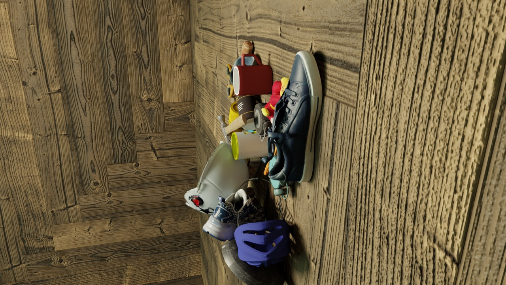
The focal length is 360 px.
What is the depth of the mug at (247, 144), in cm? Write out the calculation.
Endpoints: (231, 145), (267, 145)
Physical size ≈ 11.0 cm
Size in the image = 267 − 231 = 36 px
Depth = focal length × physical size ÷ size in the image = 360 × 11.0 ÷ 36 = 110.0 cm
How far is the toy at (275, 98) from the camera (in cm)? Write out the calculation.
Endpoints: (284, 77), (267, 117)
Physical size ≈ 10.9 cm
Size in the image = √((284 − 267)² + (117 − 77)²) = 43 px
Depth = focal length × physical size ÷ size in the image = 360 × 10.9 ÷ 43 = 91.3 cm
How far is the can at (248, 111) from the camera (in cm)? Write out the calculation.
Endpoints: (248, 95), (248, 129)
Physical size ≈ 11.0 cm
Size in the image = 129 − 95 = 34 px
Depth = focal length × physical size ÷ size in the image = 360 × 11.0 ÷ 34 = 116.5 cm
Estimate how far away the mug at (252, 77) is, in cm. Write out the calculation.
Endpoints: (252, 53), (252, 95)
Physical size ≈ 11.9 cm
Size in the image = 95 − 53 = 42 px
Depth = focal length × physical size ÷ size in the image = 360 × 11.9 ÷ 42 = 102.0 cm
